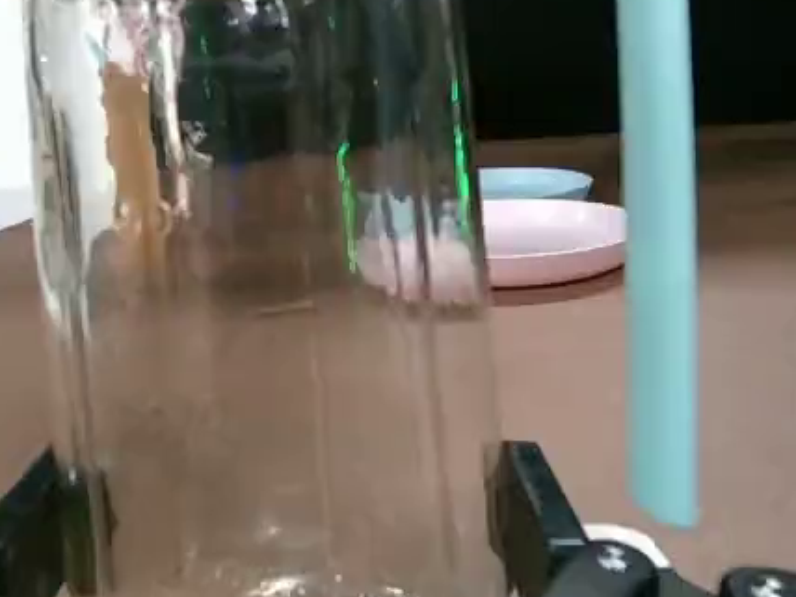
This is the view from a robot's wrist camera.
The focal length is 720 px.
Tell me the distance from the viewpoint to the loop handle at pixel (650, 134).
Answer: approximately 0.107 meters
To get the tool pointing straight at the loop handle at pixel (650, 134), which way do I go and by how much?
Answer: right by 0.055 meters, up by 0.069 meters
